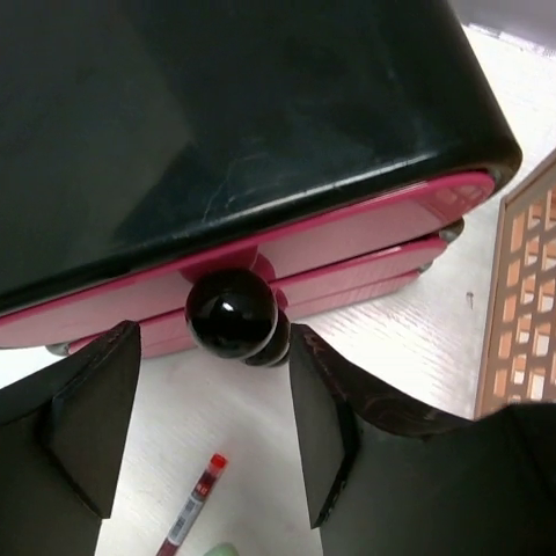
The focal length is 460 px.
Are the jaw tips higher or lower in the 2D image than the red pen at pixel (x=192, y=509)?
higher
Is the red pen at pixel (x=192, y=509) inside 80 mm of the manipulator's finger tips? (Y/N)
N
